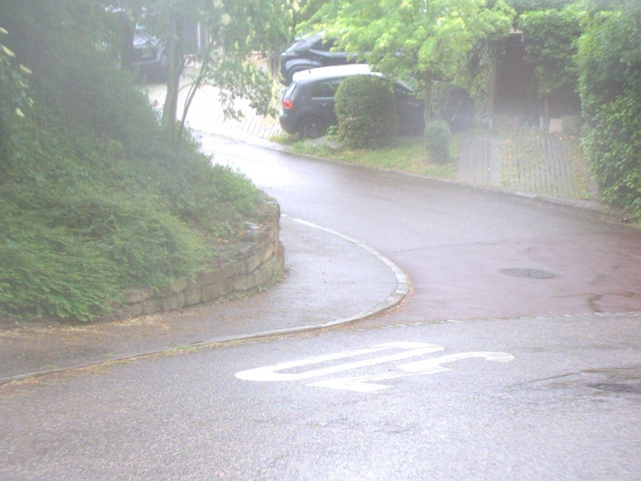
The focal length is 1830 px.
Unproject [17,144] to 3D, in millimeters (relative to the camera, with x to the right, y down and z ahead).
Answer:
(-3519, -1109, 21189)

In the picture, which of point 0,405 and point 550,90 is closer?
point 0,405

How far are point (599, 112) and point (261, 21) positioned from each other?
10202 mm

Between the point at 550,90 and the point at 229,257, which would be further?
the point at 550,90

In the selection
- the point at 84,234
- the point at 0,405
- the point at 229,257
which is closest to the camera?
the point at 0,405

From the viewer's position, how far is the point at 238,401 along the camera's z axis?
1376 centimetres

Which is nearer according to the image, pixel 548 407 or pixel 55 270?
pixel 548 407

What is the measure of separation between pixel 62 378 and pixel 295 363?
2.36 m

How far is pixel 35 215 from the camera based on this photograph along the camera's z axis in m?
20.1

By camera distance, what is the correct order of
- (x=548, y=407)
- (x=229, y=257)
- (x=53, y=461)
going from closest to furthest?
(x=53, y=461), (x=548, y=407), (x=229, y=257)

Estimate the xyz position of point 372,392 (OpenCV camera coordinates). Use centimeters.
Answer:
(41, 119, 1443)

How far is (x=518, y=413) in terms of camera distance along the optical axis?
45.4 feet

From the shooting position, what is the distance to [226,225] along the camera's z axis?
2261 cm

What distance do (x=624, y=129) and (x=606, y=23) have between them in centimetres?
344

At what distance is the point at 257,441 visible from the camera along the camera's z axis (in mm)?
11658

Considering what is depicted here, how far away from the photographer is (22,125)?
69.7ft

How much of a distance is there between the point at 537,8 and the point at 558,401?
86.1 feet

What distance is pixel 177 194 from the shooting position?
22.7 m

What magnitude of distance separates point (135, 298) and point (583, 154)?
19977mm

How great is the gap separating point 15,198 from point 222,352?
14.9 ft

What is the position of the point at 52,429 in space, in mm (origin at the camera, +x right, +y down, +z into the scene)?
(-1723, 1206, 11730)

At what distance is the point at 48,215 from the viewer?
20005 mm

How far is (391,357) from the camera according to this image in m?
17.1
